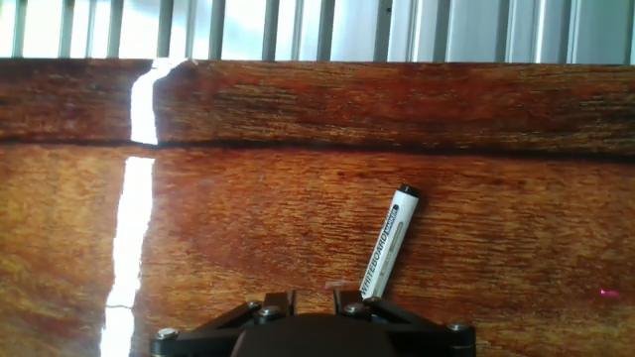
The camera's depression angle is 82°.
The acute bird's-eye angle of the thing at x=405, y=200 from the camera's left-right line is 69°.
